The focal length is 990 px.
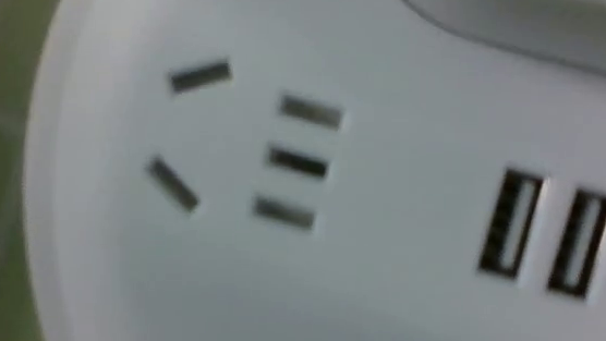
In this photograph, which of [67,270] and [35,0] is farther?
[35,0]

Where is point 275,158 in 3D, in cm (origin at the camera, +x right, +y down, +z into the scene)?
(-0.3, -0.1, 12.2)

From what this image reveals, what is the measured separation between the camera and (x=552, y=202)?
0.12 metres

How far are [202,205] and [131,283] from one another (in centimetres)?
1.4

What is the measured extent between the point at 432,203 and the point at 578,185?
0.69 inches

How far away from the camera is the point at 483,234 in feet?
0.39

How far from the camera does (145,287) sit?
0.410 feet

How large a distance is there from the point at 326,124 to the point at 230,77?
1.3 centimetres

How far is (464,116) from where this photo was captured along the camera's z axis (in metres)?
0.12

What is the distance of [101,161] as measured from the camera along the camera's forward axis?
12.5 cm

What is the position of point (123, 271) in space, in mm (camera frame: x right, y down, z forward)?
(-23, 13, 125)

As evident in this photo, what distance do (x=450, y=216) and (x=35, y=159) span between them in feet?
0.18

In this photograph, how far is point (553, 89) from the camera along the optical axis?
11.7cm

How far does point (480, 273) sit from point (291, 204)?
0.081 ft

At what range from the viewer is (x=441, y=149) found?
0.391ft

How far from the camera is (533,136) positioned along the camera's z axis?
4.65 inches

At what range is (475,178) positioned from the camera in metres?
0.12

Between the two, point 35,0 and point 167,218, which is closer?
point 167,218

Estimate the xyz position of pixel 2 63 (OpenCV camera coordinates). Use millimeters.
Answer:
(-46, -16, 156)
